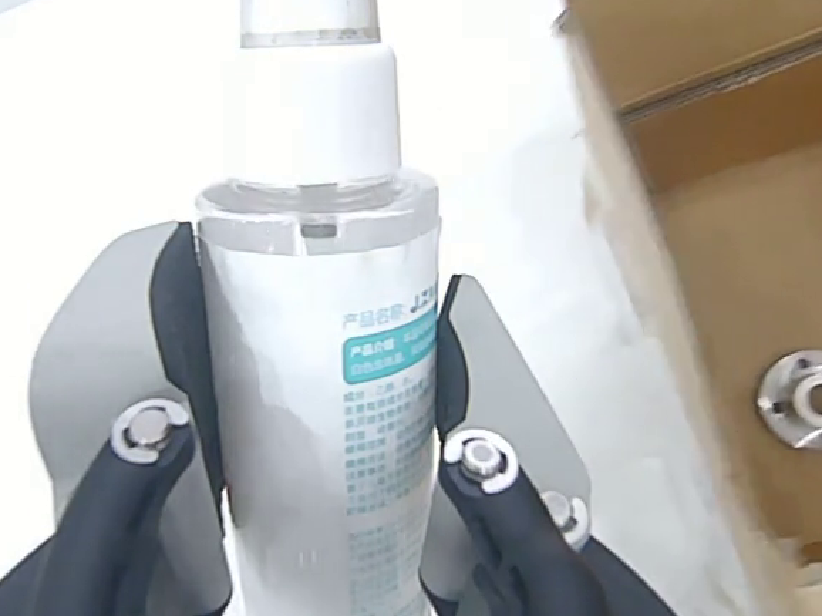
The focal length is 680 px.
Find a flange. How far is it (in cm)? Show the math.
Pixel: (811, 397)
Opposite edges: (814, 350), (814, 450)
Span in pixels = 450 - 350 = 100 px
Actual span: about 5.6 cm
Distance = focal length * actual span / span in pixels = 680 * 5.6 / 100 = 38.1 cm
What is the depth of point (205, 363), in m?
0.111
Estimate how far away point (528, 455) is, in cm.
9.3
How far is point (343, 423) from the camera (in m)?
0.106
